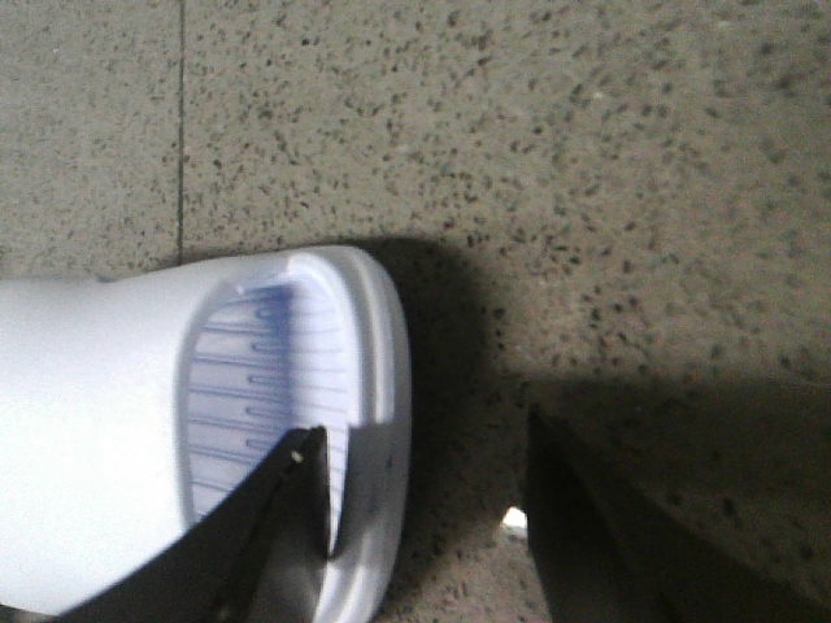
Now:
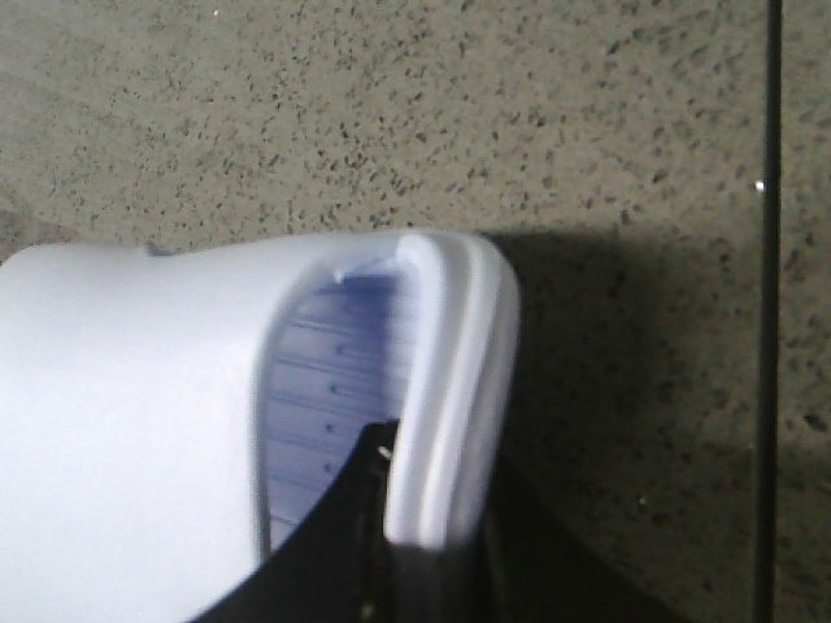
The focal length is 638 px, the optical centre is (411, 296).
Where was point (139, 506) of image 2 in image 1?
out of view
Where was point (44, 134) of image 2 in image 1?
out of view
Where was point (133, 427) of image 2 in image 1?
out of view
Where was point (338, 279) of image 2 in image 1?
moved
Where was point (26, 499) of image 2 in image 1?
out of view
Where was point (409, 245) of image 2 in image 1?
moved
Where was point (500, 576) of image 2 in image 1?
on the gripper
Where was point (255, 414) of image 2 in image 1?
moved
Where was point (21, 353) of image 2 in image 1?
out of view
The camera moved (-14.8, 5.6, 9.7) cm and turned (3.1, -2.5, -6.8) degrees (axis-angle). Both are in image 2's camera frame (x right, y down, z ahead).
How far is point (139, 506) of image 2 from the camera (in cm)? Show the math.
Match in image 1: out of view, so can't triangulate
Estimated depth ≈ 13.7 cm
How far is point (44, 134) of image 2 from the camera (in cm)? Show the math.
Match in image 1: out of view, so can't triangulate
Estimated depth ≈ 34.2 cm
